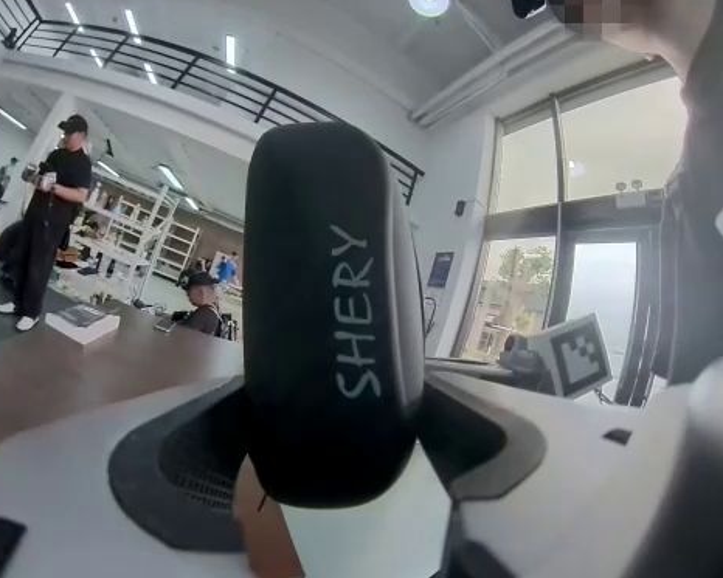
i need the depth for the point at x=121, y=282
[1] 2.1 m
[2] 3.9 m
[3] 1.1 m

1

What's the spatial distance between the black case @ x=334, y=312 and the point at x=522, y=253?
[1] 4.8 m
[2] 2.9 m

2

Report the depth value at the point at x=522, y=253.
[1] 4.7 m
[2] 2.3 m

2

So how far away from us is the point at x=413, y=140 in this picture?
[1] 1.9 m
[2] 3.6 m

2

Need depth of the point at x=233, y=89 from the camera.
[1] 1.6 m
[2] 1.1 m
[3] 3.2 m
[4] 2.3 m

4

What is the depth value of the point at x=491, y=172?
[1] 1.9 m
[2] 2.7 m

2

